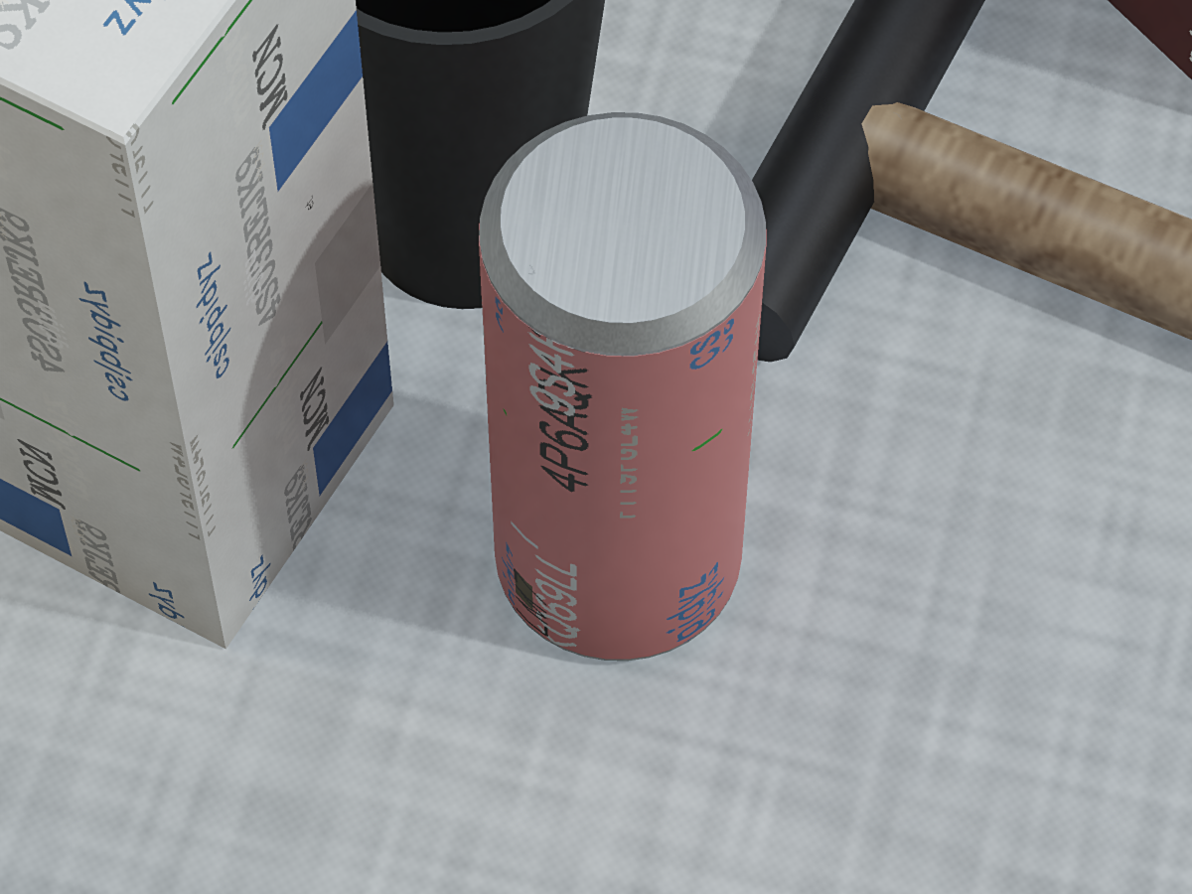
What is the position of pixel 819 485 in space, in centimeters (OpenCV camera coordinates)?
(4.9, 0.8, 78.4)

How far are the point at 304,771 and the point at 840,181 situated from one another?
177mm

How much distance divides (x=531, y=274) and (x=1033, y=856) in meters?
0.178

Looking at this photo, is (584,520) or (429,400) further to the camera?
(429,400)

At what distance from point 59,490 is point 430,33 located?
4.92 inches

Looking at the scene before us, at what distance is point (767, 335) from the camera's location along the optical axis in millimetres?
788

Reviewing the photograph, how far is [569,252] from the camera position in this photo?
655mm

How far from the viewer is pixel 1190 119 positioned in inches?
32.76

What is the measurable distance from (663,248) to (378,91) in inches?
3.81

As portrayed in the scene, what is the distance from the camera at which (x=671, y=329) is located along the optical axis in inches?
25.55

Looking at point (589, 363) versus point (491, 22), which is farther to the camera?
point (491, 22)

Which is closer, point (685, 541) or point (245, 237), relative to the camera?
point (245, 237)

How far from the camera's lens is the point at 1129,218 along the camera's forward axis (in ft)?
2.586

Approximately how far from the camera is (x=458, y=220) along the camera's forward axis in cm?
76.8

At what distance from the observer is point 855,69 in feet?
2.647

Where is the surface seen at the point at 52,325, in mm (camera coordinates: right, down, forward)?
(-102, -23, 674)

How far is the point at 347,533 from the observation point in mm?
778
